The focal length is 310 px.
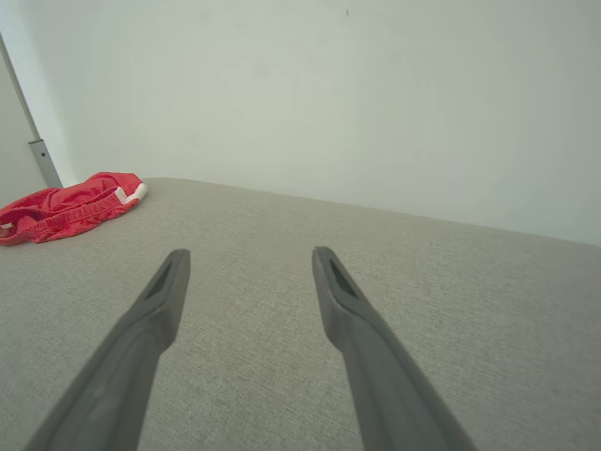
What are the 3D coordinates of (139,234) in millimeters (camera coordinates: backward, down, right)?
(-356, 10, -197)

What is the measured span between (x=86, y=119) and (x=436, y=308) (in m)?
1.004

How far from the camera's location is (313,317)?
0.235 m

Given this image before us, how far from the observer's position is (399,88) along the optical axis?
20.30 inches

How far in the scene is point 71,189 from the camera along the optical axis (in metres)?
0.447

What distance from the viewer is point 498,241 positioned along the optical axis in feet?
1.109

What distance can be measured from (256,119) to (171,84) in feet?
0.751

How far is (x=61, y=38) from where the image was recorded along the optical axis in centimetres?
75.2

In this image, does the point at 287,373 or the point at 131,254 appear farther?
the point at 131,254

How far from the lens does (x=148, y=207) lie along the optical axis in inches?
16.91

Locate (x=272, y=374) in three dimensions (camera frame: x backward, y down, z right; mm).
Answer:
(-193, 97, -18)

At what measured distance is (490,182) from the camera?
51.4 cm

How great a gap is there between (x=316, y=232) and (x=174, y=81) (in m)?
0.543

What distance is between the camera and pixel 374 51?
1.669 feet

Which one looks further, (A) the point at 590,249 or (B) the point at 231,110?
(B) the point at 231,110

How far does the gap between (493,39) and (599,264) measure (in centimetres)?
32.1
